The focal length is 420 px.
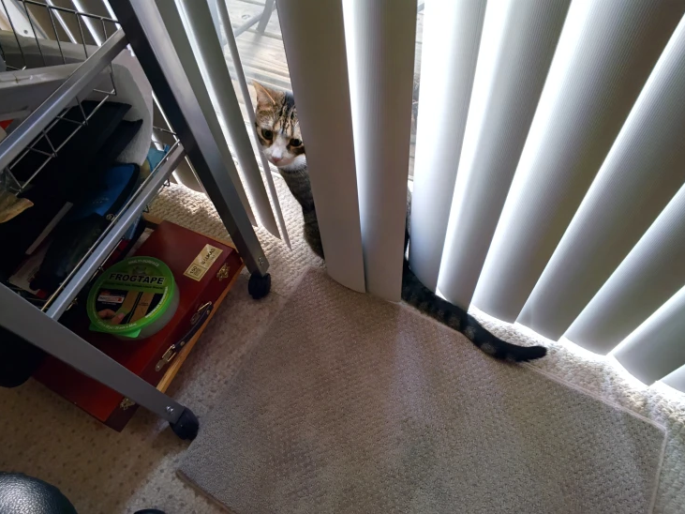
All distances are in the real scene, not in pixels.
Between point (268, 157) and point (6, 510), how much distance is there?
65cm

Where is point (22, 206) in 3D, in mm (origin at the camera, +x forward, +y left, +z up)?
(596, 452, 71)

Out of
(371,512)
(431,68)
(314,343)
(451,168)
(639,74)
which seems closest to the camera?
(639,74)

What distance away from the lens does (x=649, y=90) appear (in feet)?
1.48

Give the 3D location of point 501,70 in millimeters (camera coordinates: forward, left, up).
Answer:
(489, -183, 214)

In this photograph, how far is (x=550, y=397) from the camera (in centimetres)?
88

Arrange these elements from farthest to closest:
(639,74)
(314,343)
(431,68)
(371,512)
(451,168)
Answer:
(314,343)
(371,512)
(451,168)
(431,68)
(639,74)

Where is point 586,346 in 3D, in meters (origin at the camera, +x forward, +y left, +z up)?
(0.88, -0.50, -0.19)

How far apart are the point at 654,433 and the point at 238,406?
840 millimetres

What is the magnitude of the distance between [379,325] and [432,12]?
68cm

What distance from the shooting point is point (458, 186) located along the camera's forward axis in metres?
0.70

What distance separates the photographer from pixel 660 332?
738mm

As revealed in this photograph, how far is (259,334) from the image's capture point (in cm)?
101

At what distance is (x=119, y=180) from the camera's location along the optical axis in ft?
2.35

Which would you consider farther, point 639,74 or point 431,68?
point 431,68

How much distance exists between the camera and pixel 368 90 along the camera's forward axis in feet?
1.86

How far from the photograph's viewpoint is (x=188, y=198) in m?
1.24

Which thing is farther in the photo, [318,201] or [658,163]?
[318,201]

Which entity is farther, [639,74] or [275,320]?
[275,320]

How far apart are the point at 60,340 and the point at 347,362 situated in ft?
1.86

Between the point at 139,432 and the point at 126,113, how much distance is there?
0.65 m

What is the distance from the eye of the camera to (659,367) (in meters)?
0.79

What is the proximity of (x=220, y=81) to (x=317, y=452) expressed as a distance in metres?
0.72
